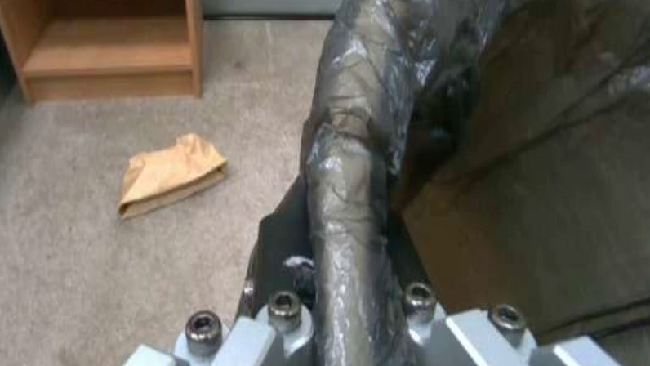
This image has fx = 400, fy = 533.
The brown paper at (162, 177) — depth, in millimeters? 705 mm
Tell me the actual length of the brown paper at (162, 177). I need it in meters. 0.178 m
